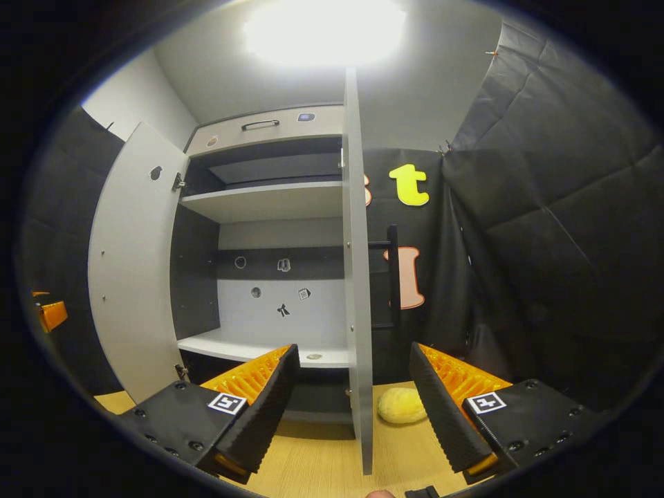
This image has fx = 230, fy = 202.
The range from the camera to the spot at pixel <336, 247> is 30.8 inches.
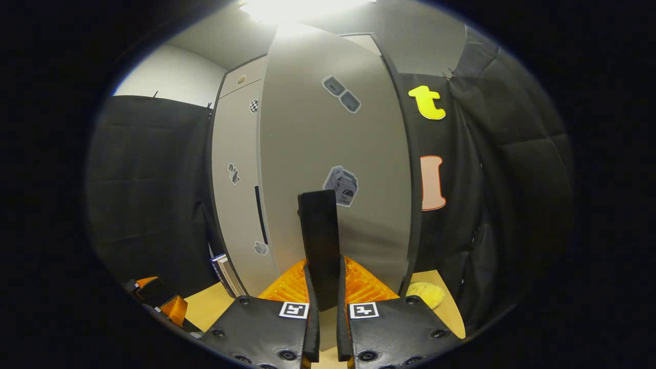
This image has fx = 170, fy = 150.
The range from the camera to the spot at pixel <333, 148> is 5.8 inches.
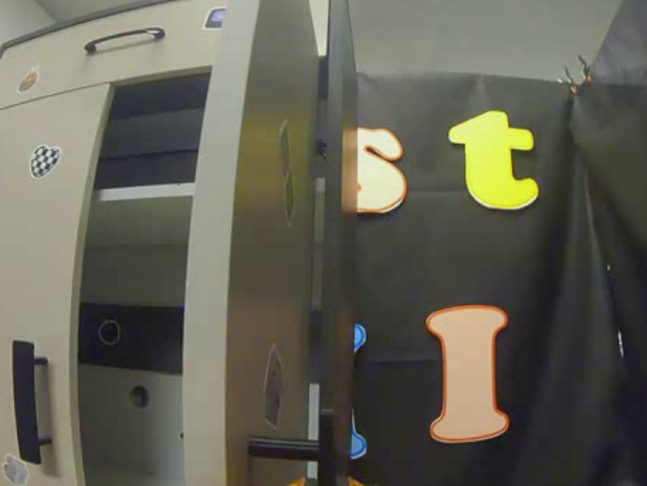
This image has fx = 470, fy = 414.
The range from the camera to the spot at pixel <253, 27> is 6.3 inches.
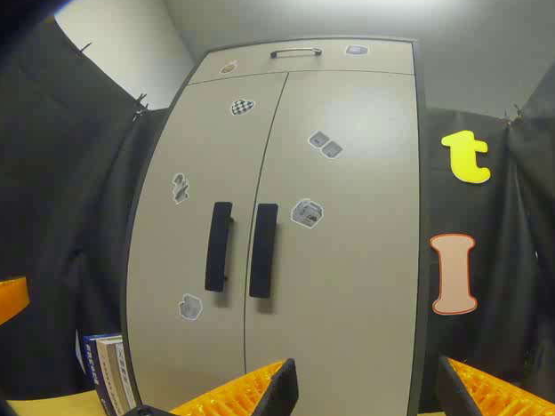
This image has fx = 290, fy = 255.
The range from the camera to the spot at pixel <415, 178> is 15.1 inches.
